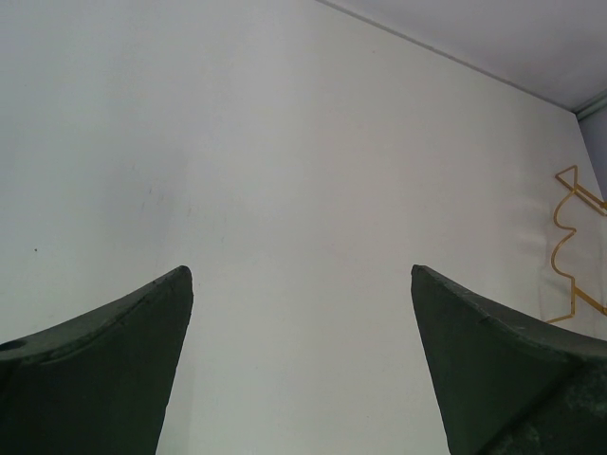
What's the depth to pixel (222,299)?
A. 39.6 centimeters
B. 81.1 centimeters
A.

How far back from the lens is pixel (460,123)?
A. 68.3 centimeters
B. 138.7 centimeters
A.

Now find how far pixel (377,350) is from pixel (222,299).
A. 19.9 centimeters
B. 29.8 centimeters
A.

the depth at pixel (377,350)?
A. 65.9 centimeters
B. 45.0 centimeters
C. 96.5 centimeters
B.

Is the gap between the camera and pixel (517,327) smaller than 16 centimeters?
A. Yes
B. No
A.

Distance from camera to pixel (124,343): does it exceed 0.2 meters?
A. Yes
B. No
B.

